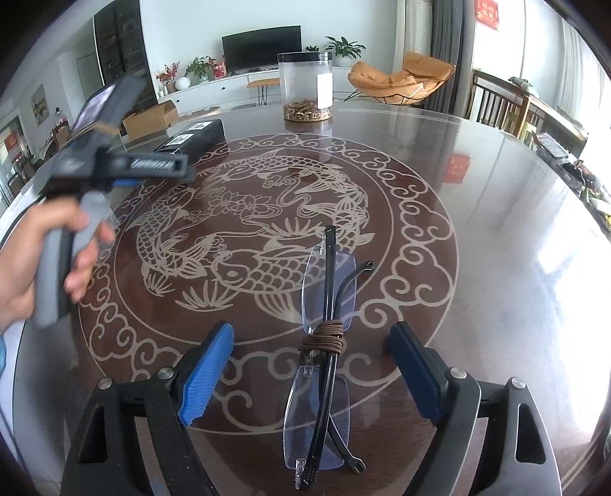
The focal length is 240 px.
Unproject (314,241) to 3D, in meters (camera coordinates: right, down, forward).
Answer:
(0.004, -0.015, 0.169)

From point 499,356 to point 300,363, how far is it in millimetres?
127

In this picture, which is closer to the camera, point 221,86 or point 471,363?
point 471,363

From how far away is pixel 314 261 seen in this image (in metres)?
0.16

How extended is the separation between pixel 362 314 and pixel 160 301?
0.448 ft

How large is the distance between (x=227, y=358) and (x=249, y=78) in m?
2.90

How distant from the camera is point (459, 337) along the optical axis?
0.12m

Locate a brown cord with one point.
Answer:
(324, 338)

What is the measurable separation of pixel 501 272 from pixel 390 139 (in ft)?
0.77

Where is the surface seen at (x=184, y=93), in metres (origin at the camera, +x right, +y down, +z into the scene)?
(-1.514, -2.055, 2.021)

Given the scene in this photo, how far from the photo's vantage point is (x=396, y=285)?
14.3 cm

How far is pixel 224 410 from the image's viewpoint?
0.327 ft

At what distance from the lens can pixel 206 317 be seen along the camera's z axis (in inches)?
5.27

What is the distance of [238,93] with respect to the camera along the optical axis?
211.4 cm

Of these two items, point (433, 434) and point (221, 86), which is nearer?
point (433, 434)

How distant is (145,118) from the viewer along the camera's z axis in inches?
73.88

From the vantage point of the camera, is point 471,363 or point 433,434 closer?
point 433,434

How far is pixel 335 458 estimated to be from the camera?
0.273ft

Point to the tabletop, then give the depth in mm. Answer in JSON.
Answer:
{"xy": [497, 237], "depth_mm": 167}
